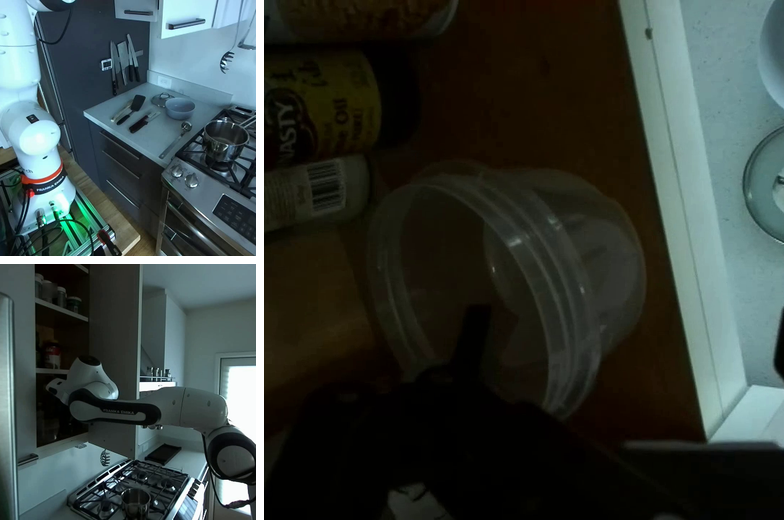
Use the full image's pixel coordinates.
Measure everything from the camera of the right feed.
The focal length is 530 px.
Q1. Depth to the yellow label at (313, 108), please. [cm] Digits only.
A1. 25.0

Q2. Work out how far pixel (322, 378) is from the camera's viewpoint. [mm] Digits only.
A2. 401

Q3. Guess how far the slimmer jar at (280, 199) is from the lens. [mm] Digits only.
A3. 307

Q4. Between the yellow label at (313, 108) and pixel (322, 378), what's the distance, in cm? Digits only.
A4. 22.7

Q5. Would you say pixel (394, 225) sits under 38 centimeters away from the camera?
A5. Yes.

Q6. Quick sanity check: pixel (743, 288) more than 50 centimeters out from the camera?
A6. Yes.

